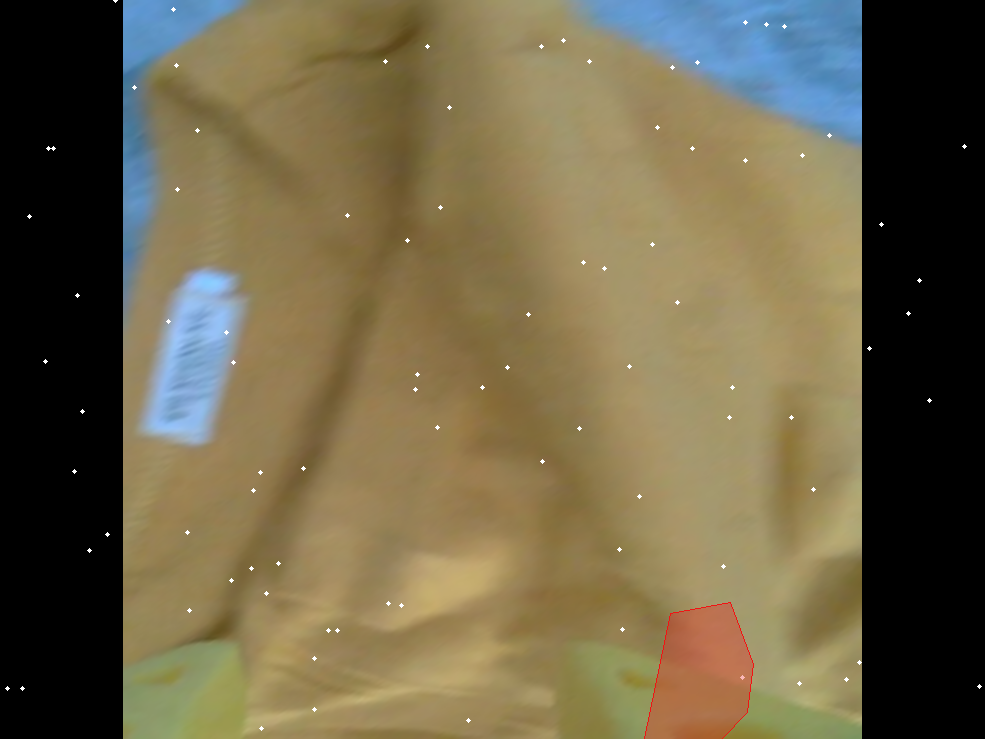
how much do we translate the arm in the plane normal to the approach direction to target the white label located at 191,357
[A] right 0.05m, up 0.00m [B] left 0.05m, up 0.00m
[B]
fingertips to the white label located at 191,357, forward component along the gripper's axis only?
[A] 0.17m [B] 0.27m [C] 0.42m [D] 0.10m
[D]
